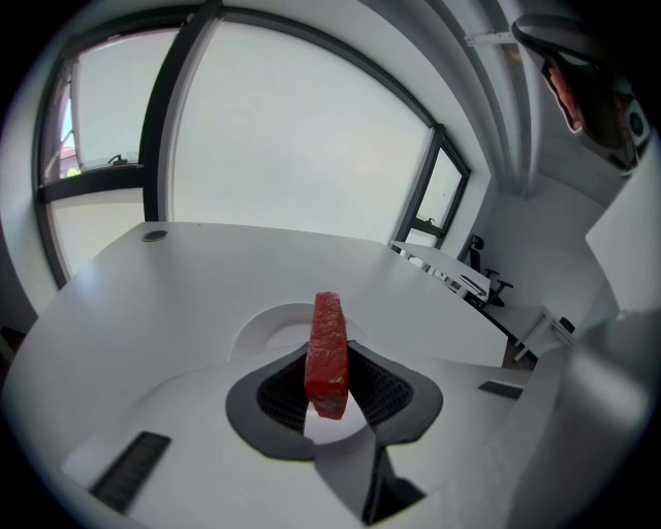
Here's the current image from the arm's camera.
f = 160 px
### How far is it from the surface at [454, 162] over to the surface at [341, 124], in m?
1.271 meters

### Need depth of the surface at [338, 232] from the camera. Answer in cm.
103.8 centimeters

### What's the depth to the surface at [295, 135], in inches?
24.2 inches

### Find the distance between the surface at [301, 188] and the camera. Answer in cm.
77.2 centimeters

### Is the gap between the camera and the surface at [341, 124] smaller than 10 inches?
No

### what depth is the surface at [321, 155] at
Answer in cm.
72.2 centimeters

